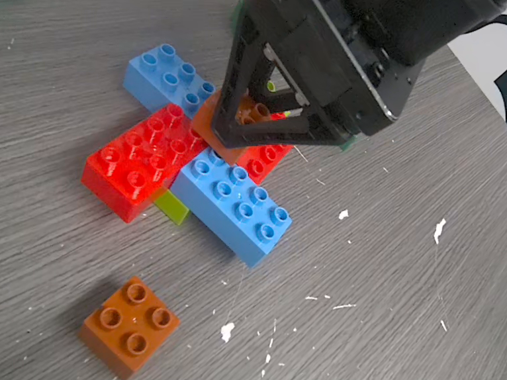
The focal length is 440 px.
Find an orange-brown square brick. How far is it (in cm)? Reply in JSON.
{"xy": [132, 326], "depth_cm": 20.5}
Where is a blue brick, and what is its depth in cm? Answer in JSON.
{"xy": [216, 190], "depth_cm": 24.0}
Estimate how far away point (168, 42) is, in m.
0.333
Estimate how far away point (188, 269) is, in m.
0.257
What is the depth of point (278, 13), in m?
0.160
